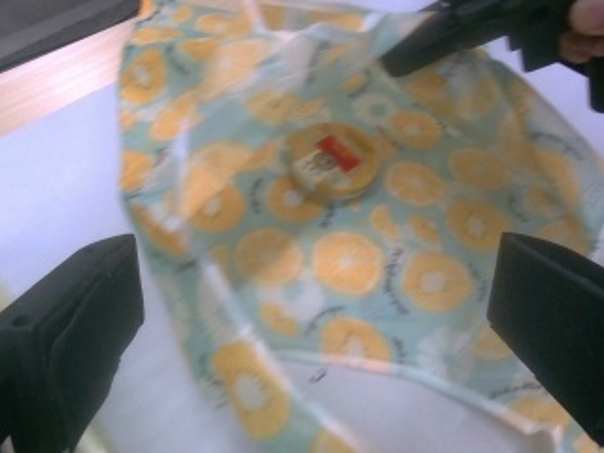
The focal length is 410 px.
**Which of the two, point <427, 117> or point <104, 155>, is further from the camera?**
point <427, 117>

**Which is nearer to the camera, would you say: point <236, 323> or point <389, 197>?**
point <236, 323>

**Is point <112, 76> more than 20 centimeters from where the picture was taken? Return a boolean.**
true

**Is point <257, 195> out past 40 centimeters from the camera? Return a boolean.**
false

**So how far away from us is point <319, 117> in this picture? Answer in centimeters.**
37.0 centimeters

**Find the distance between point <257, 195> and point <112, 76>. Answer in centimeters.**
21.1 centimeters

